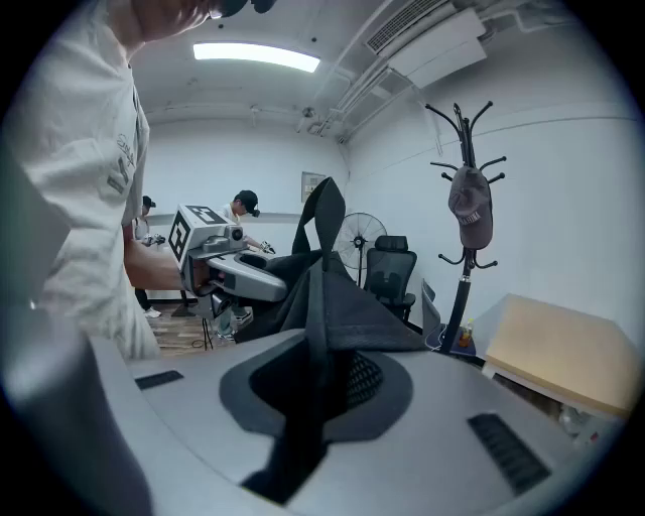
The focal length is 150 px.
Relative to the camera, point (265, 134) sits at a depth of 2.1 m.
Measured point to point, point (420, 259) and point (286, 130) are 3.0 m apart.
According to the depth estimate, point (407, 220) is 1.7 m from the camera.
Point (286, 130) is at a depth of 2.3 m.
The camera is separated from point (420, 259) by 1.6 m.
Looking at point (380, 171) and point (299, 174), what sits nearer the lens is point (380, 171).
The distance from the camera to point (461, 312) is 0.5 m.
